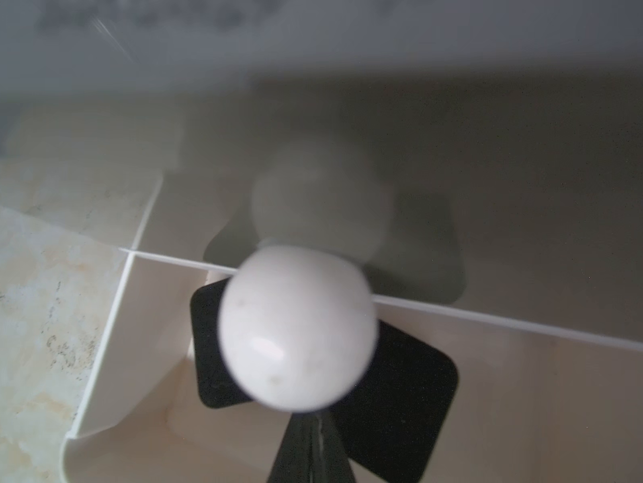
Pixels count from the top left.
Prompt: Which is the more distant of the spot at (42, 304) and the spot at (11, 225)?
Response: spot at (11, 225)

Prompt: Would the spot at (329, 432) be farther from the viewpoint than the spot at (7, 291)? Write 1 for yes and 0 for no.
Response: 0

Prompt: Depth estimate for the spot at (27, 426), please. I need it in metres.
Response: 0.251

